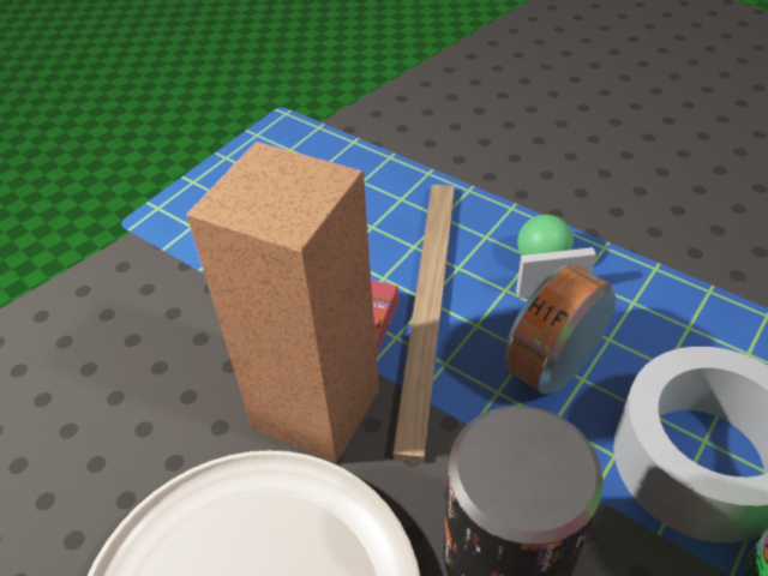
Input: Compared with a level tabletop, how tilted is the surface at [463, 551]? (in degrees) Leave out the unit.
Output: 90
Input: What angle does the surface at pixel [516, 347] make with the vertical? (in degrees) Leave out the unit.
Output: 17
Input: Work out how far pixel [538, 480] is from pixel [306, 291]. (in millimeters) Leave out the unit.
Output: 143
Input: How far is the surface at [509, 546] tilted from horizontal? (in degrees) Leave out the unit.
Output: 89
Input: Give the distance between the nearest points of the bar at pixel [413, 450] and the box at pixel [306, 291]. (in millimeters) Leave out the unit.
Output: 17
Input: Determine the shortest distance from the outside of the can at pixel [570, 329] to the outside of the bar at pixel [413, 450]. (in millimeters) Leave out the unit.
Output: 52
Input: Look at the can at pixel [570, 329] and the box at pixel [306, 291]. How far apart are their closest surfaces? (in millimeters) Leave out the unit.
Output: 85
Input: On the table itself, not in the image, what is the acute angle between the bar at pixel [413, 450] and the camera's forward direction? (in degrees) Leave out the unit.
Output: 10
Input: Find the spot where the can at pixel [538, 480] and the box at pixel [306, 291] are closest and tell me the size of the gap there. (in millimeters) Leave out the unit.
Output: 84
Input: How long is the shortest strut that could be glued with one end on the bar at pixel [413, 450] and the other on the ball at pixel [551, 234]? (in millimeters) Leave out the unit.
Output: 57
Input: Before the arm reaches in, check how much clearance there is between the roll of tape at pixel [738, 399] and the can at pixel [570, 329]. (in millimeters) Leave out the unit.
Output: 41
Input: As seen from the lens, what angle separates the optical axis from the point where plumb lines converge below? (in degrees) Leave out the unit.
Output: 43
